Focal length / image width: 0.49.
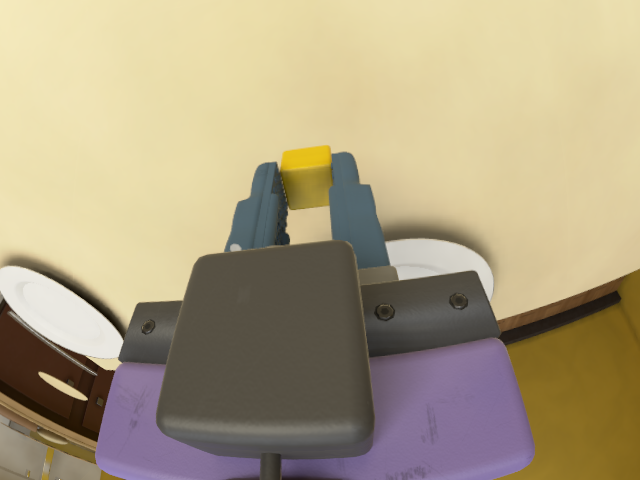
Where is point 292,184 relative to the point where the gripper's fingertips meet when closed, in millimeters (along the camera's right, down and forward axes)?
(-8, 2, -1)

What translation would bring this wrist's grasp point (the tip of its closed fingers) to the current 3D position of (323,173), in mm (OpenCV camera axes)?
(8, -3, -5)

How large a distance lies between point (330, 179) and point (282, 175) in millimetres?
24

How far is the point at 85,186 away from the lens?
24.2 centimetres

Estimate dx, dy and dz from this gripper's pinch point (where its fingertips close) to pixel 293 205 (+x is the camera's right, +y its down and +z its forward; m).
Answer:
(-0.008, 0.012, 0.008)

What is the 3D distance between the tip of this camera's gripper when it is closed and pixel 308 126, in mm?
84

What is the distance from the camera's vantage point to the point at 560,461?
1.29 metres

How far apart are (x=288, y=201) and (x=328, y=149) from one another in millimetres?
34

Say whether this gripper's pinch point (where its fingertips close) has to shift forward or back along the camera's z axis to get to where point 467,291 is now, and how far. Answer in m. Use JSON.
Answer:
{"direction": "back", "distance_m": 0.086}

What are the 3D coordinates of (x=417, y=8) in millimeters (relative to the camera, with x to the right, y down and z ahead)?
(63, -150, 160)

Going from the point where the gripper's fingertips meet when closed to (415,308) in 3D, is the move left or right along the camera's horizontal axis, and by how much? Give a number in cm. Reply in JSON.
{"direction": "right", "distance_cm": 2.8}

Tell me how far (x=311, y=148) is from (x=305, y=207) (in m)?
0.03

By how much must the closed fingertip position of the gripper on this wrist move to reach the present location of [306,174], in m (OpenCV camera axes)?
(-0.001, -0.002, -0.005)

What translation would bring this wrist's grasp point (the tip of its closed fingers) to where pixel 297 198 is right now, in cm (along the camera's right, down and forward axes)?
(-0.6, 0.8, 0.5)

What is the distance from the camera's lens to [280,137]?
0.740ft

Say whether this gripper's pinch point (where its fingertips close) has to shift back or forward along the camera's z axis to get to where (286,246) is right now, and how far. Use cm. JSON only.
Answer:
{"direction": "back", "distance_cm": 9.8}

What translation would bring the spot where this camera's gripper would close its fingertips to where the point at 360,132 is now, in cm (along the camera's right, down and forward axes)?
(3.6, -5.0, 6.9)

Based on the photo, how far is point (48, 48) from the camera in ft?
0.49

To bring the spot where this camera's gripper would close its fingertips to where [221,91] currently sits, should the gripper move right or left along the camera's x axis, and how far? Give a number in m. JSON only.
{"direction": "left", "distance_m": 0.063}

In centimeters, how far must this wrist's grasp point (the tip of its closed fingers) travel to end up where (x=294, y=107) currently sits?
8.5
